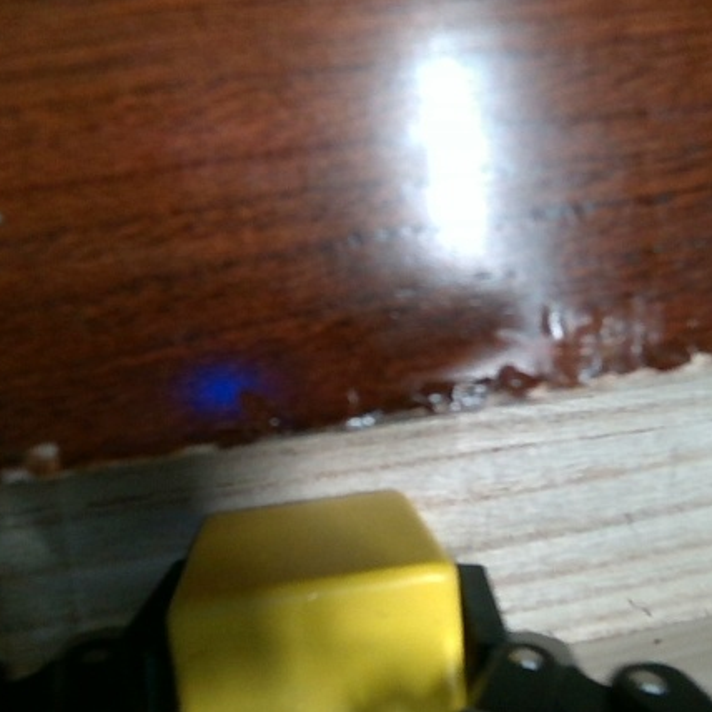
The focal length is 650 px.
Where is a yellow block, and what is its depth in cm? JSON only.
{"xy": [316, 626], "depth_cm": 10.4}
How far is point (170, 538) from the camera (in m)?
0.151
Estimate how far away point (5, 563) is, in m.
0.146
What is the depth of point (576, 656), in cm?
16.4
